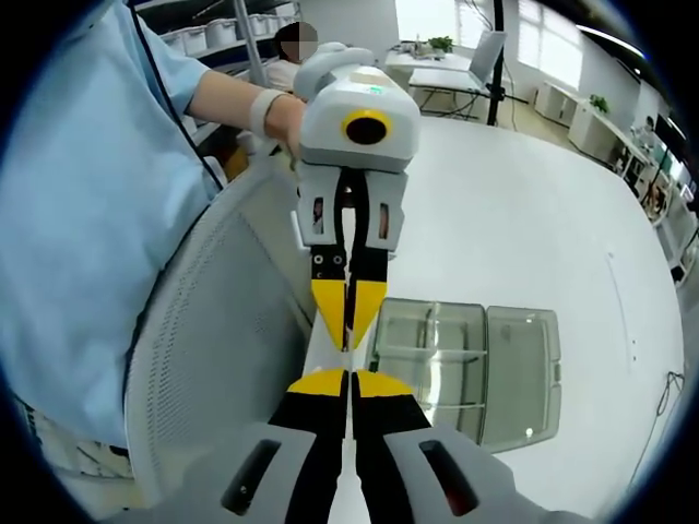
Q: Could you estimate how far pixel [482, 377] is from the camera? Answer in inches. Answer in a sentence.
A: The estimated depth of pixel [482, 377] from the camera is 7.3 inches.
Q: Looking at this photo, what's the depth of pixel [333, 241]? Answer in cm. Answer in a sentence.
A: Measured from the camera, pixel [333, 241] is 14.6 centimetres away.
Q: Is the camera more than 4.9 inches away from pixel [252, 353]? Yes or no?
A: Yes
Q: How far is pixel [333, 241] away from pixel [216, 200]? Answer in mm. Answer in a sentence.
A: The distance of pixel [333, 241] from pixel [216, 200] is about 163 millimetres.
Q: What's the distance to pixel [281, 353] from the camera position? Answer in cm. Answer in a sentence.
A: The camera sees pixel [281, 353] at a depth of 29.7 centimetres.
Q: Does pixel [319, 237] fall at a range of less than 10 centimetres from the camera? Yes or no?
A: No
